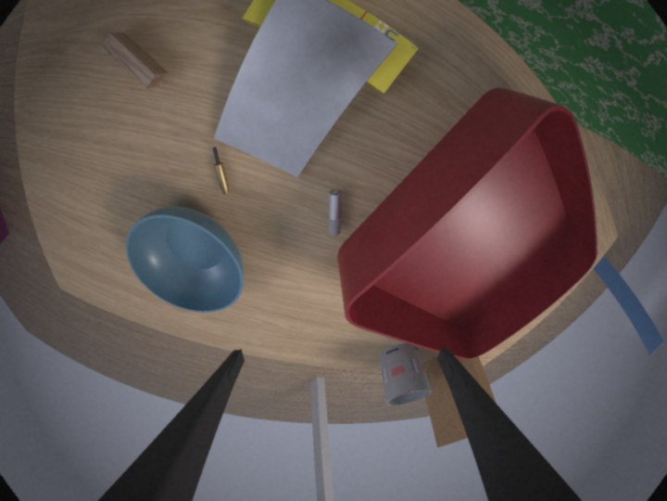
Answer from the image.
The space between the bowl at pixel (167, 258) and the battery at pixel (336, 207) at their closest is 10 cm.
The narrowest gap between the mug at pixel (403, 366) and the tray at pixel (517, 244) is 9 cm.
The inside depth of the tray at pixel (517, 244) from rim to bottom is 8 cm.
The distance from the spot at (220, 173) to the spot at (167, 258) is 15 cm.
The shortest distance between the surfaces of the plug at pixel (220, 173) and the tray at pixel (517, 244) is 14 cm.
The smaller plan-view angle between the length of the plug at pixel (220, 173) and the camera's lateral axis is 87°.
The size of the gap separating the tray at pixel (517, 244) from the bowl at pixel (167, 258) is 11 cm.
